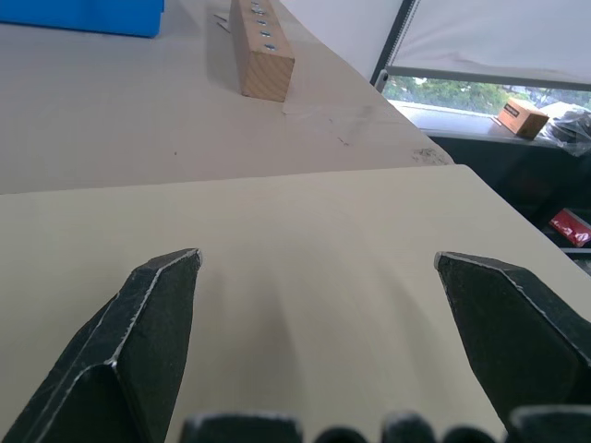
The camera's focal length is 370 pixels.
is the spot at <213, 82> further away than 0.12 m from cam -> yes
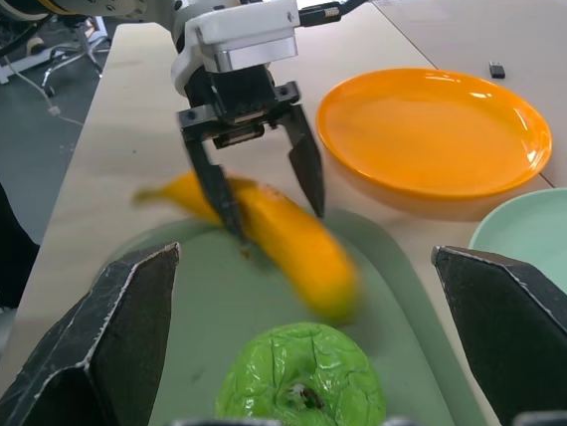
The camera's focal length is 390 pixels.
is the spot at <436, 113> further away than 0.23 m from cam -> yes
